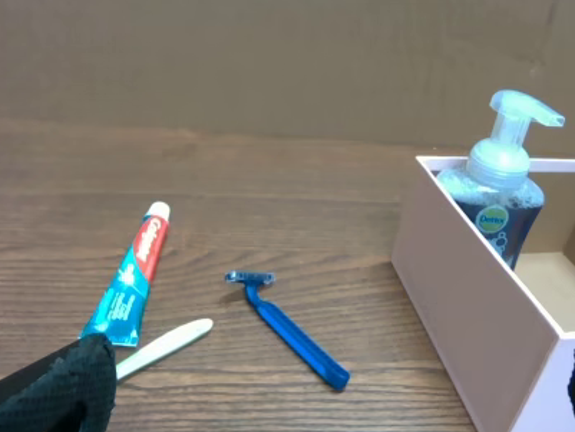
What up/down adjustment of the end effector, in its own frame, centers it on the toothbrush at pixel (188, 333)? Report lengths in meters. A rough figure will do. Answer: 0.14m down.
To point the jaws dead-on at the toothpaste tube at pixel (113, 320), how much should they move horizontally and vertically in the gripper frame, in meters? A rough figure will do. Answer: 0.15m to the left; 0.13m down.
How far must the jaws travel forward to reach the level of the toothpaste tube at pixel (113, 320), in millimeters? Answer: 158mm.
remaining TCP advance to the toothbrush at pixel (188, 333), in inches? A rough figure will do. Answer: 6in.
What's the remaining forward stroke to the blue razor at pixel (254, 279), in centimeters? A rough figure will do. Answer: 22cm.
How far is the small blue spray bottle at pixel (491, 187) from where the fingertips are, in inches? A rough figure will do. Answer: 10in.
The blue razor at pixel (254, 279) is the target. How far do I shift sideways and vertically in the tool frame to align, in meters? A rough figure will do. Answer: 0.07m to the left; 0.14m down.
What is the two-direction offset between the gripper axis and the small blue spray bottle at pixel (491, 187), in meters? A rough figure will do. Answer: 0.10m to the right; 0.07m down.
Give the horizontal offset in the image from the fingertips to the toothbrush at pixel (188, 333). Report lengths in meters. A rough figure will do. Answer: 0.10m to the left.
